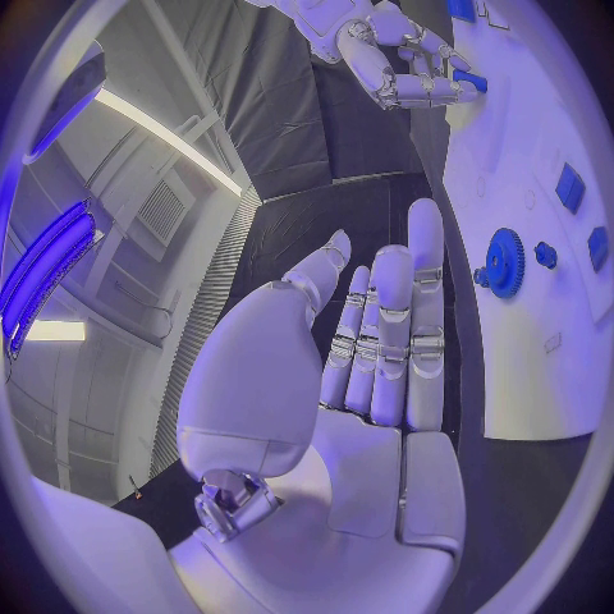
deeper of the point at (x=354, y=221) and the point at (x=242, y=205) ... The point at (x=242, y=205)
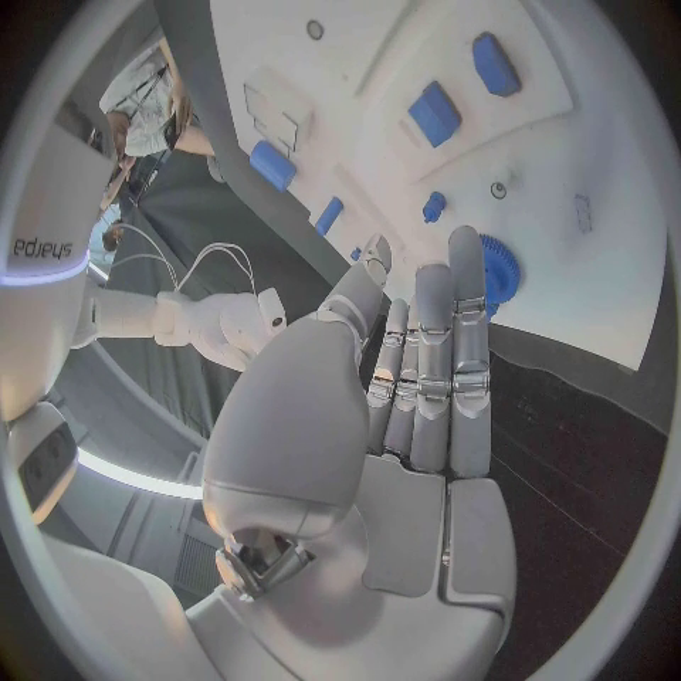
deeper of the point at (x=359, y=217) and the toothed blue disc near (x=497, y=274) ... The point at (x=359, y=217)
